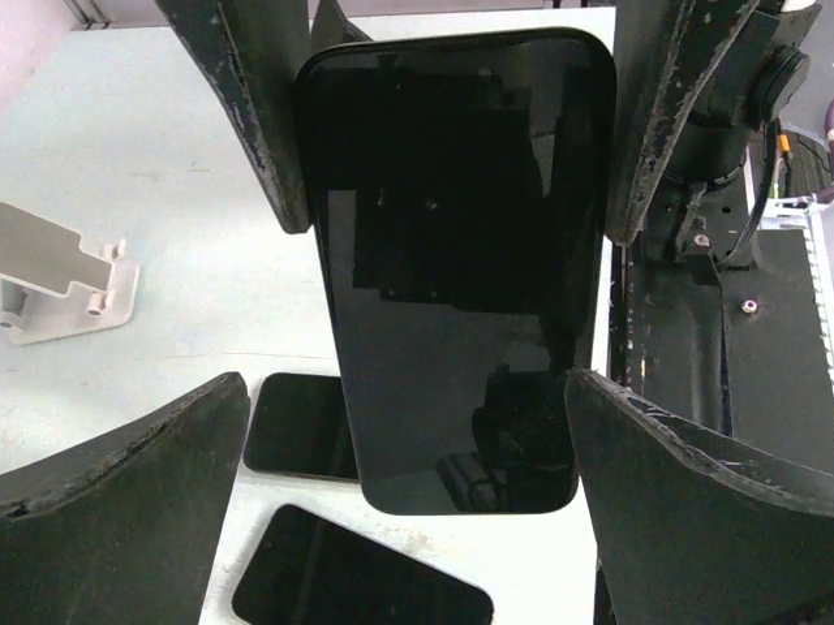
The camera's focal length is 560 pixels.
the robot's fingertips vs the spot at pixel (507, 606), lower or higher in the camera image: Higher
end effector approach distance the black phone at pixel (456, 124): 31mm
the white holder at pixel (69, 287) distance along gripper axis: 210mm
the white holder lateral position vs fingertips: Left by 260mm
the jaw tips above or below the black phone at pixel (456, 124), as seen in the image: Below
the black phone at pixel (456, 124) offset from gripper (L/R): Right by 13mm
